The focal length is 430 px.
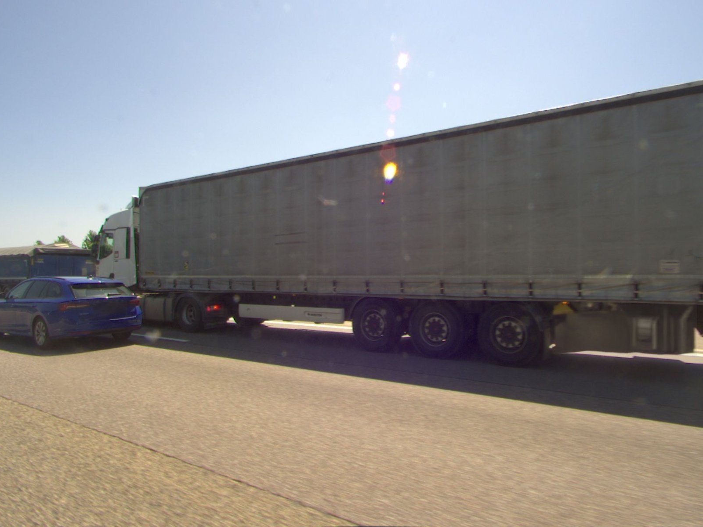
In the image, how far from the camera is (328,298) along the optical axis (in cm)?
964

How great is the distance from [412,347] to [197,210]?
6555 mm

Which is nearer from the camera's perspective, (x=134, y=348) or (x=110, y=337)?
(x=134, y=348)

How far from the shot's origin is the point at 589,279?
6240 millimetres

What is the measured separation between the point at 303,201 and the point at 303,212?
231 mm

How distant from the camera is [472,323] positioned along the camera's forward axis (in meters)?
7.75

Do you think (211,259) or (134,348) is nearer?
(134,348)

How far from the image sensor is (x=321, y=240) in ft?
29.8

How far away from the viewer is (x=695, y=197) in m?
5.56

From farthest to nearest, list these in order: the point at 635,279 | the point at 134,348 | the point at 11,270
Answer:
the point at 11,270, the point at 134,348, the point at 635,279

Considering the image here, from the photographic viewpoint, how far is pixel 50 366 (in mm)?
7301

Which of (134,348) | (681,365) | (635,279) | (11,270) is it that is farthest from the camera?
(11,270)

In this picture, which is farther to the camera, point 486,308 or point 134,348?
point 134,348

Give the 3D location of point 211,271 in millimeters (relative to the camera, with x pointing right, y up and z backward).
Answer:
(-3528, -205, -11072)

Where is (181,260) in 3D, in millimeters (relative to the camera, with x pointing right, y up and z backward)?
(-4541, 73, -11765)

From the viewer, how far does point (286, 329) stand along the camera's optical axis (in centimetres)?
1203

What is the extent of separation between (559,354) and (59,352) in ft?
31.5

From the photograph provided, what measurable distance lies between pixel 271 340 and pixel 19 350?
4.94 m

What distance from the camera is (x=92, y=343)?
385 inches

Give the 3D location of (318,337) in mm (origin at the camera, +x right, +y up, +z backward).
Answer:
(-798, -1712, -10399)

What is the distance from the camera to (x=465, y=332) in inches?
290

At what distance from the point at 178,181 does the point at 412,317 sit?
754cm

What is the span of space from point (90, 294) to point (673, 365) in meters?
10.8
